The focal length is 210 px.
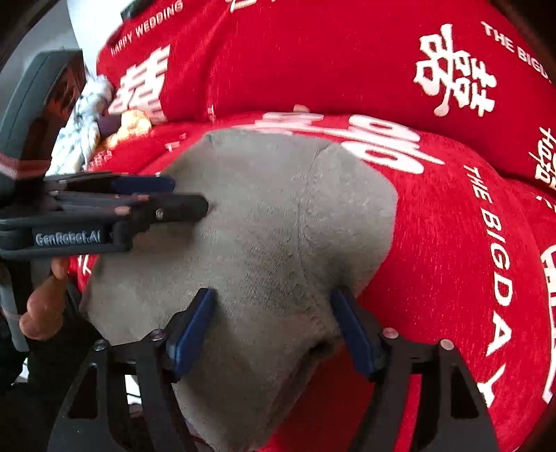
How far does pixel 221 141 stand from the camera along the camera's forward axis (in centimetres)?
21.7

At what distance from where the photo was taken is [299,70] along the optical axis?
0.330m

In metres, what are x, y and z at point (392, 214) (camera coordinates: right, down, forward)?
(0.080, -0.015, 0.127)

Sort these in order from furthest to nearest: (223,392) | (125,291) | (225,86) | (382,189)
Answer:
1. (225,86)
2. (382,189)
3. (125,291)
4. (223,392)

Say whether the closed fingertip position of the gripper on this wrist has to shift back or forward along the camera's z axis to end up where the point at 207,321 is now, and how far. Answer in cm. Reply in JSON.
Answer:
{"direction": "back", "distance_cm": 3.3}

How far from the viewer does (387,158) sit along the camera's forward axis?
0.241 meters

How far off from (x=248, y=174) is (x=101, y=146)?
0.805 metres

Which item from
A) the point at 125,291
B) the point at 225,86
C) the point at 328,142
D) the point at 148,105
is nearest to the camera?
the point at 125,291

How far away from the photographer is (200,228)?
0.139 m

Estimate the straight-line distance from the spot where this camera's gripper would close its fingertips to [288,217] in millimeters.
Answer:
49

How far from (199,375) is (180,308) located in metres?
0.040

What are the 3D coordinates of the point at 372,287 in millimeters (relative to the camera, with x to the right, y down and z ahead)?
(71, 36, 139)

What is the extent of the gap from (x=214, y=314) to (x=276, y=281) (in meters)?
0.037

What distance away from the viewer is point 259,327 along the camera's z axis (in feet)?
0.326

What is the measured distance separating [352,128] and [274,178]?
0.852 feet

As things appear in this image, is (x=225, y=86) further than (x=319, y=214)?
Yes

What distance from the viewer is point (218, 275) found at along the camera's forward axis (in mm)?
118

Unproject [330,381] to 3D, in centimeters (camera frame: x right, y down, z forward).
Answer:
(3.6, 9.1, 11.0)

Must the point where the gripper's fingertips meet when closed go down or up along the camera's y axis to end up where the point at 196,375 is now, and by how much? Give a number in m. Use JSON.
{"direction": "down", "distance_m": 0.035}

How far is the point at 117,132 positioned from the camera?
58.5 cm

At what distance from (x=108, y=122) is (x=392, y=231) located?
3.017 feet

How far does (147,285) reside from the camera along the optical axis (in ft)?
0.398

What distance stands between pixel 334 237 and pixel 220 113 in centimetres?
53.7

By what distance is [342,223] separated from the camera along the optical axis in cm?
12.2

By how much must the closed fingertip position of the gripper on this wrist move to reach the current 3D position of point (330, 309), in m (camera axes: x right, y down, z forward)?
(0.029, 0.001, -0.025)

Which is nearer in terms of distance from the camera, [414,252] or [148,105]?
[414,252]
